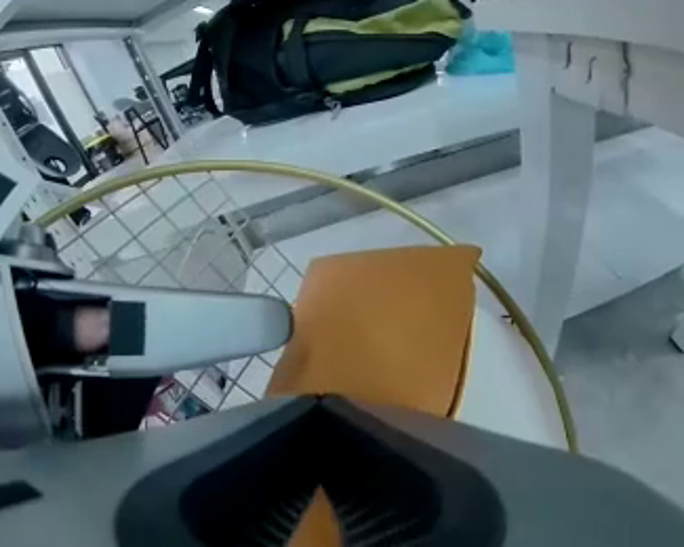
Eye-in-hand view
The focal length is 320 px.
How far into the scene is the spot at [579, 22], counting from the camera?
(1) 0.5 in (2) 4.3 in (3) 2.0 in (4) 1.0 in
(2) 4.3 in
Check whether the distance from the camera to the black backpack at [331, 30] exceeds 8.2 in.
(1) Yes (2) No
(1) Yes
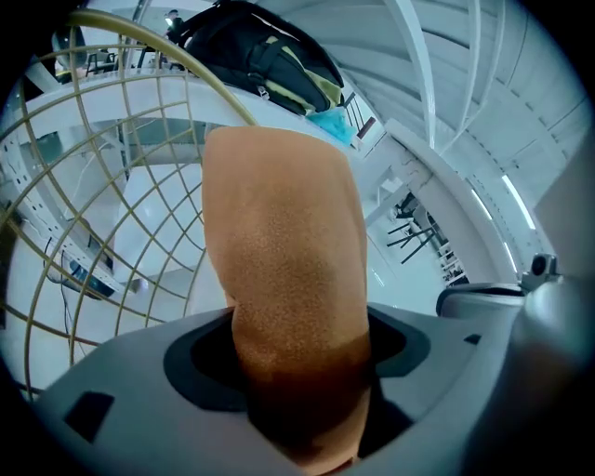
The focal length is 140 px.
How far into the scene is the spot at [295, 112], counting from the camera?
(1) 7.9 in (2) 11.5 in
(2) 11.5 in
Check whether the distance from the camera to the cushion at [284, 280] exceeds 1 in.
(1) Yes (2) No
(1) Yes
